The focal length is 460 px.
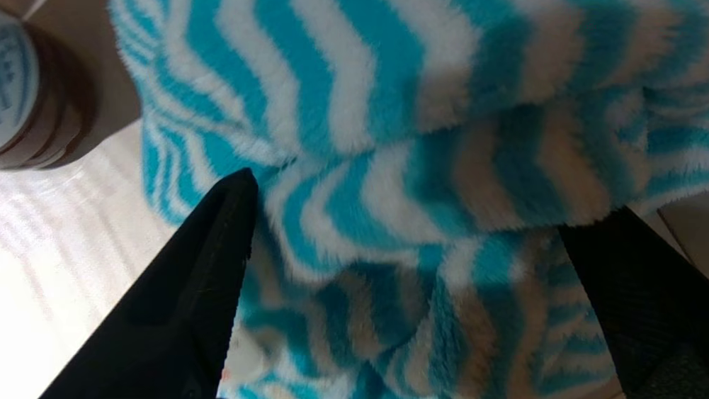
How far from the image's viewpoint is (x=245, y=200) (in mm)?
110

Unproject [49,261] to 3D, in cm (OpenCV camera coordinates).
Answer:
(-14.3, 2.9, 21.8)

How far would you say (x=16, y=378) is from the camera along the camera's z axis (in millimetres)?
217

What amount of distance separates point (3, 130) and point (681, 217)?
0.894ft

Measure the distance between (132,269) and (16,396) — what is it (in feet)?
0.264

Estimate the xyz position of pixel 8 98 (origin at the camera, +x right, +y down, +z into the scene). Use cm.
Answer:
(-12.4, -3.6, 16.9)

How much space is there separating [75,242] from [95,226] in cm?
1.2

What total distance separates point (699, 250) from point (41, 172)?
0.301 meters

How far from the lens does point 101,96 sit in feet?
0.716

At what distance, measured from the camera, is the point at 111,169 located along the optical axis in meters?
0.218

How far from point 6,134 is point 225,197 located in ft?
0.407

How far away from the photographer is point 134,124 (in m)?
0.217

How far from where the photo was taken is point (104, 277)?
0.216 m

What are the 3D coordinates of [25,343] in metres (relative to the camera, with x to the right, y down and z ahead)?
(-0.154, 0.067, 0.217)

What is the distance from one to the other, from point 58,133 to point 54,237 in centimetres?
5.1

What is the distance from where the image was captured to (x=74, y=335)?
0.216 metres

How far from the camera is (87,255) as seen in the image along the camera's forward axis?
21.7 cm

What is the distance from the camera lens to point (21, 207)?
0.721 ft
